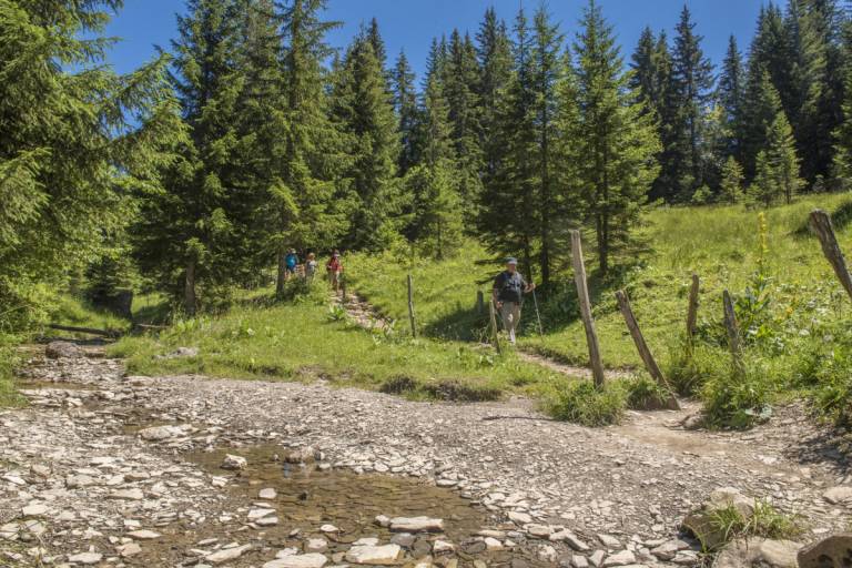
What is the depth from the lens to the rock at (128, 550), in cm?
489.3
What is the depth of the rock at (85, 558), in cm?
469.5
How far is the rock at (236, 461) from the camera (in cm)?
730.1
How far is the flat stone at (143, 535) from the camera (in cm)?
517.6
